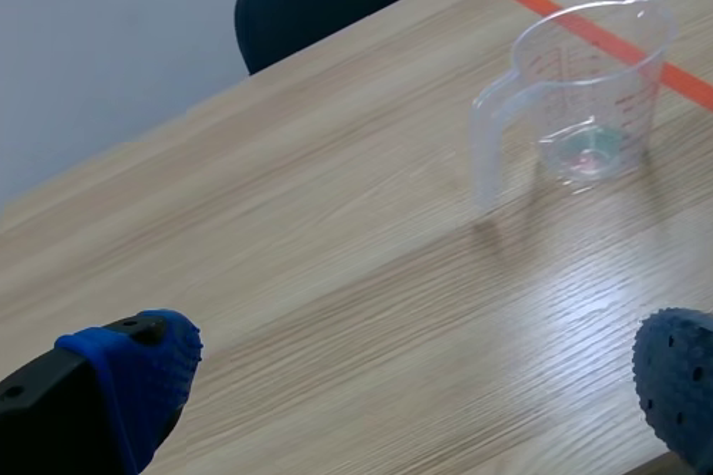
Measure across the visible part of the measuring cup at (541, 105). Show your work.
Physical span ≈ 11.1 cm
Opposite edges: (472, 125), (660, 73)
Span in pixels = √((660 − 472)² + (125 − 73)²) = 195 px
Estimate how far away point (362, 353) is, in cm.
36.0
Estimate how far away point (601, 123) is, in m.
0.341
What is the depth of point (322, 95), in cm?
57.7
